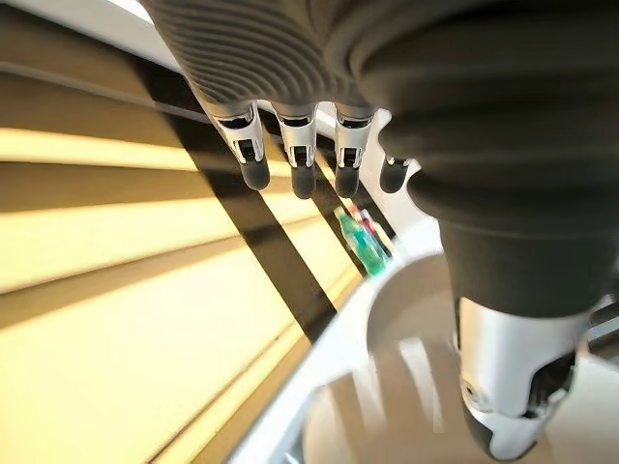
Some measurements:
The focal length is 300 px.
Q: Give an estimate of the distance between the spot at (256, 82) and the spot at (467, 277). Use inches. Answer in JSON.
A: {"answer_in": 2.6}
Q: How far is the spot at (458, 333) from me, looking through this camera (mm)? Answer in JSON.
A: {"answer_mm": 76}
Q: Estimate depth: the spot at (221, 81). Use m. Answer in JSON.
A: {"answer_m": 0.076}
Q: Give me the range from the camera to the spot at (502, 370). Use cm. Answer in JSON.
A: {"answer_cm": 7.0}
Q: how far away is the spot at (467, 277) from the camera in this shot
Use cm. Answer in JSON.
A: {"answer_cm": 6.4}
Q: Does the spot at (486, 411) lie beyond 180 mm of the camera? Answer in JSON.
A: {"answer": false}
